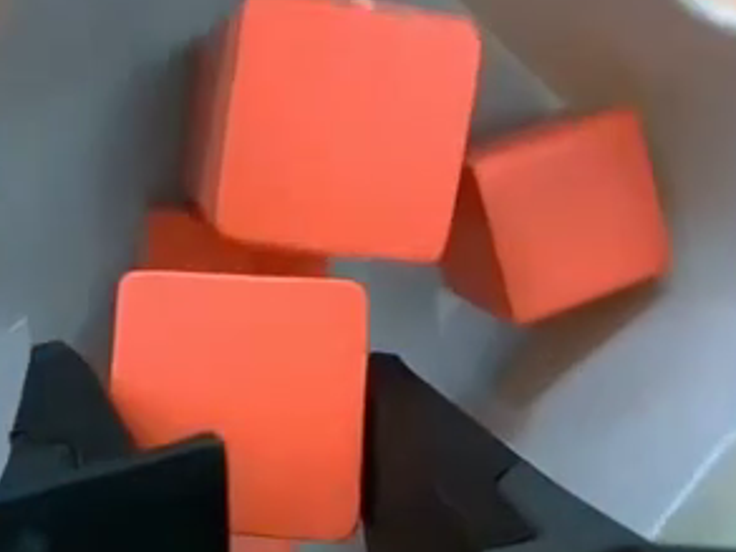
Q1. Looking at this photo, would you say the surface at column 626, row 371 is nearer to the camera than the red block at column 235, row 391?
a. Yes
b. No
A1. b

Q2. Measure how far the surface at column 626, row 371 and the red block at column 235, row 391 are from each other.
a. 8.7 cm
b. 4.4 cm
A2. a

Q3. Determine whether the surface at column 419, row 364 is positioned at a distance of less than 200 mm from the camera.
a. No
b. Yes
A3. b

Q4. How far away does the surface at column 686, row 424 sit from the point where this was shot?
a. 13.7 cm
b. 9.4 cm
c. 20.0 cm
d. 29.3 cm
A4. a

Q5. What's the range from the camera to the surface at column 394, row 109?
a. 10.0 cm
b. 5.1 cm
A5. a

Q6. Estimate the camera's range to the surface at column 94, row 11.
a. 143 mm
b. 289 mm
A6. a

